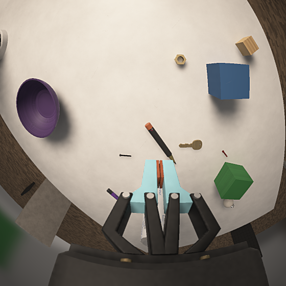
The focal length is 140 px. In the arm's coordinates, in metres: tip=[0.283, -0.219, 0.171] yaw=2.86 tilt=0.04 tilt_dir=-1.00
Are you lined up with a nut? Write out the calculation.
Nut: at (182, 57)
Going straight down, the gripper lands at: (157, 117)
Error right in the picture ~ 0.036 m
Error up in the picture ~ 0.106 m
Picture right, in the arm's axes = (cos(yaw), sin(yaw)) = (cos(2.86), sin(2.86)) = (-0.961, 0.278)
Picture up, in the arm's axes = (-sin(yaw), cos(yaw)) = (-0.278, -0.961)
Move = error right * picture right + error up * picture up = 0.036 * (-0.961, 0.278) + 0.106 * (-0.278, -0.961) = (-0.064, -0.092) m
Target = tip + move = (0.283, -0.219) + (-0.064, -0.092) = (0.219, -0.311) m
Distance to move = sqrt((-0.064)**2 + (-0.092)**2) = 0.112 m
Lined up (within 0.02 m)? 0.112 >= 0.02, so no
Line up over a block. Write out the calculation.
Block: at (228, 81)
Going straight down, the gripper lands at: (157, 117)
Error right in the picture ~ 0.095 m
Error up in the picture ~ 0.078 m
Picture right, in the arm's axes = (cos(yaw), sin(yaw)) = (cos(2.86), sin(2.86)) = (-0.961, 0.278)
Picture up, in the arm's axes = (-sin(yaw), cos(yaw)) = (-0.278, -0.961)
Move = error right * picture right + error up * picture up = 0.095 * (-0.961, 0.278) + 0.078 * (-0.278, -0.961) = (-0.113, -0.049) m
Target = tip + move = (0.283, -0.219) + (-0.113, -0.049) = (0.170, -0.268) m
Distance to move = sqrt((-0.113)**2 + (-0.049)**2) = 0.123 m
Lined up before the move (within 0.02 m)? 0.123 >= 0.02, so no
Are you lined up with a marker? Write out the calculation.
Marker: at (159, 141)
Going straight down, the gripper lands at: (157, 117)
Error right in the picture ~ 0.006 m
Error up in the picture ~ -0.040 m
Picture right, in the arm's axes = (cos(yaw), sin(yaw)) = (cos(2.86), sin(2.86)) = (-0.961, 0.278)
Picture up, in the arm's axes = (-sin(yaw), cos(yaw)) = (-0.278, -0.961)
Move = error right * picture right + error up * picture up = 0.006 * (-0.961, 0.278) + (-0.040) * (-0.278, -0.961) = (0.005, 0.040) m
Target = tip + move = (0.283, -0.219) + (0.005, 0.040) = (0.288, -0.179) m
Distance to move = sqrt(0.005**2 + 0.040**2) = 0.040 m
Lined up (within 0.02 m)? 0.040 >= 0.02, so no
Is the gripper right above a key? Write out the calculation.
Key: at (193, 145)
Going straight down, the gripper lands at: (157, 117)
Error right in the picture ~ 0.073 m
Error up in the picture ~ -0.050 m
Picture right, in the arm's axes = (cos(yaw), sin(yaw)) = (cos(2.86), sin(2.86)) = (-0.961, 0.278)
Picture up, in the arm's axes = (-sin(yaw), cos(yaw)) = (-0.278, -0.961)
Move = error right * picture right + error up * picture up = 0.073 * (-0.961, 0.278) + (-0.050) * (-0.278, -0.961) = (-0.056, 0.068) m
Target = tip + move = (0.283, -0.219) + (-0.056, 0.068) = (0.227, -0.151) m
Distance to move = sqrt((-0.056)**2 + 0.068**2) = 0.088 m
Lined up (within 0.02 m)? 0.088 >= 0.02, so no
